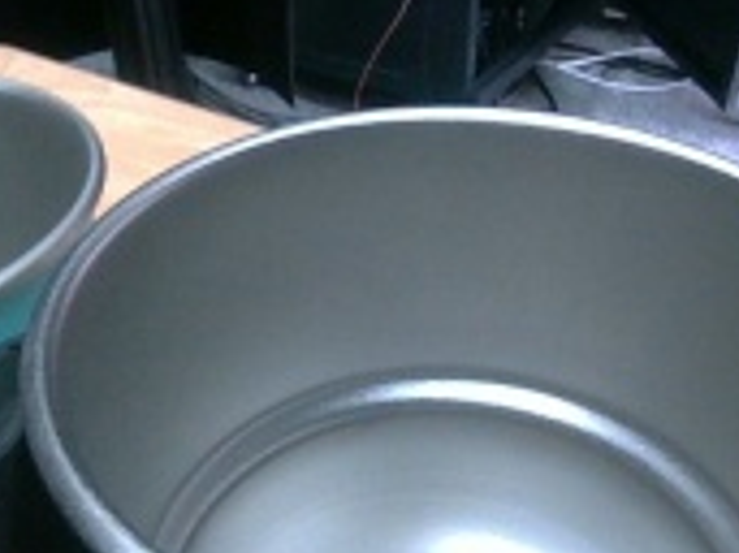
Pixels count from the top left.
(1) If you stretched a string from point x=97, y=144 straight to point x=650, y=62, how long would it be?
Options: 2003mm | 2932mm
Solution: 2003mm
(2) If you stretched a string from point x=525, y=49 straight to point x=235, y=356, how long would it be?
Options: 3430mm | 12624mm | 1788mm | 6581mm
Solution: 1788mm
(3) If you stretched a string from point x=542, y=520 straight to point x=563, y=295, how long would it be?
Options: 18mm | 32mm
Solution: 32mm
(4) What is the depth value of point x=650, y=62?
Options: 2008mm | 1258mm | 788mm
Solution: 2008mm
